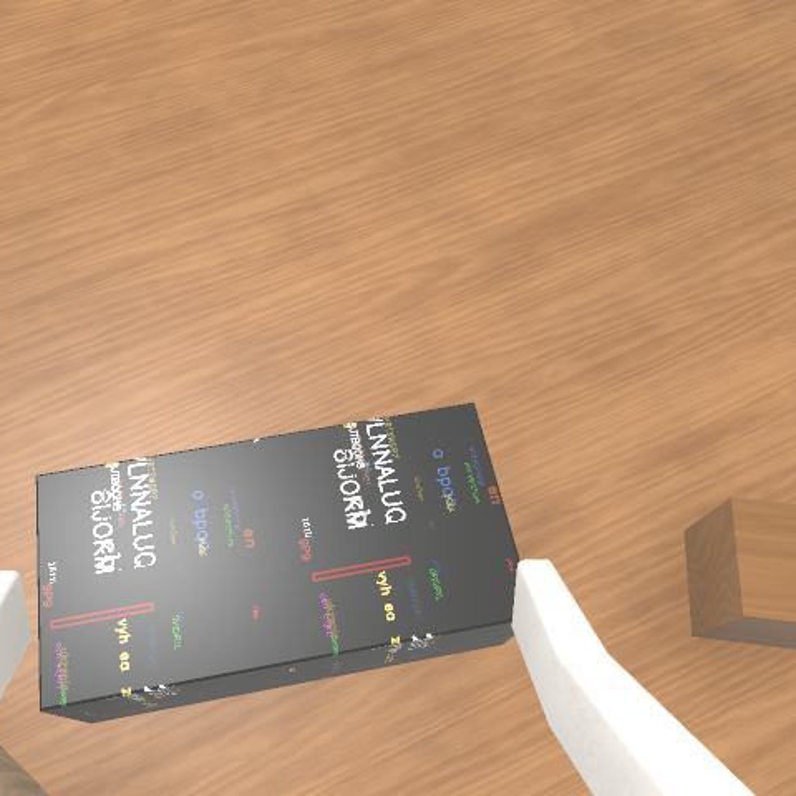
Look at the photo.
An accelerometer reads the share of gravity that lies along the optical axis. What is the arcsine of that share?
64°

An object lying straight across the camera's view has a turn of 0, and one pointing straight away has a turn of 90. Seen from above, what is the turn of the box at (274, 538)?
12°

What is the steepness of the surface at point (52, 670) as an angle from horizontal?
0°

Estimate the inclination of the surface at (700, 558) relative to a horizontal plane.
90°

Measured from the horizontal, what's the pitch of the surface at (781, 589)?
0°

